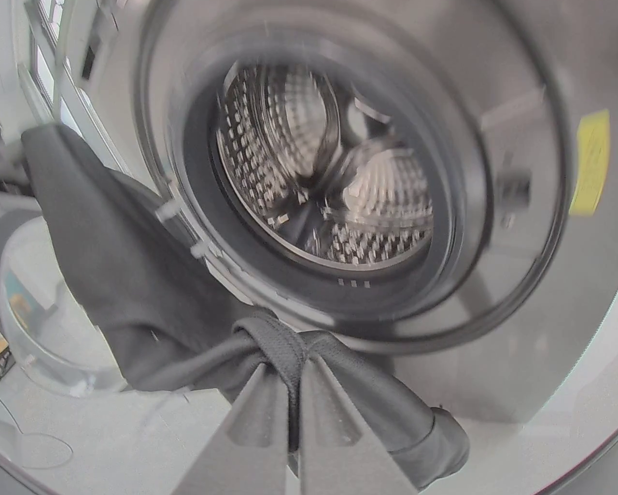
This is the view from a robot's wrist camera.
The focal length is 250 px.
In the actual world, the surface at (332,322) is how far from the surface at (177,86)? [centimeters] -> around 33.9cm
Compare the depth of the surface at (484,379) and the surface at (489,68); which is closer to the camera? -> the surface at (489,68)
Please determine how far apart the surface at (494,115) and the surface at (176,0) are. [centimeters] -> around 24.1cm
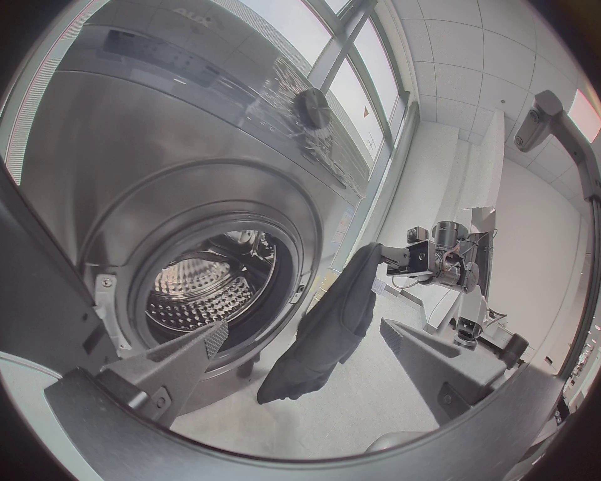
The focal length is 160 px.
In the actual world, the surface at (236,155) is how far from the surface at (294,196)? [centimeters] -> around 11.7cm
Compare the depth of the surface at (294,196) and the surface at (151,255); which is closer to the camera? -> the surface at (151,255)
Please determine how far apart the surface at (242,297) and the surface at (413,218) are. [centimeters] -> around 238.4cm
